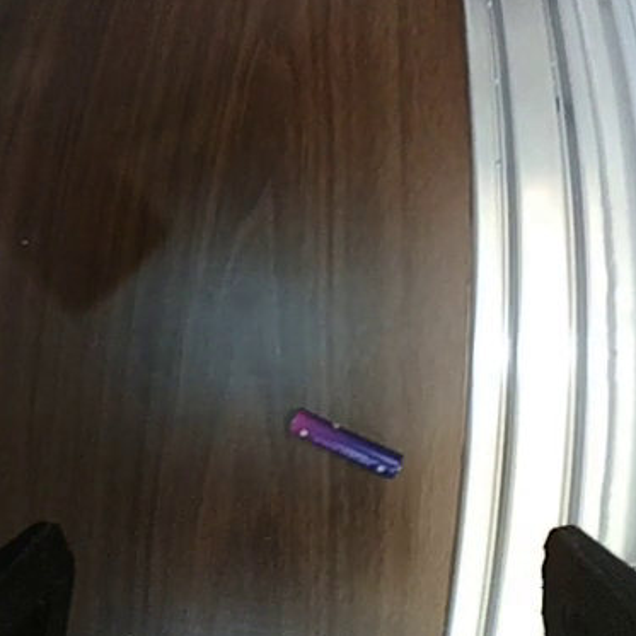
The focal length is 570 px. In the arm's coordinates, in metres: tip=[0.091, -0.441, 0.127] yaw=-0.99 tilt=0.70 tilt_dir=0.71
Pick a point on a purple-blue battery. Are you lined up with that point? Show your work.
Purple-blue battery: at (312, 428)
Going straight down, the gripper lands at: (340, 490)
Offset right in the image ≈ -0.009 m
Offset up in the image ≈ 0.024 m
Image right, in the arm's axes = (cos(yaw), sin(yaw)) = (cos(-0.99), sin(-0.99)) = (0.549, -0.836)
Image up, in the arm's axes = (-sin(yaw), cos(yaw)) = (0.836, 0.549)
Move = offset right · image right + offset up · image up = -0.009 · (0.549, -0.836) + 0.024 · (0.836, 0.549) = (0.015, 0.021) m
Goal = tip + move = (0.091, -0.441) + (0.015, 0.021) = (0.106, -0.420) m
Distance to move = √(0.015² + 0.021²) = 0.026 m
Lined up (within 0.02 m)? 0.026 ≥ 0.02, so no
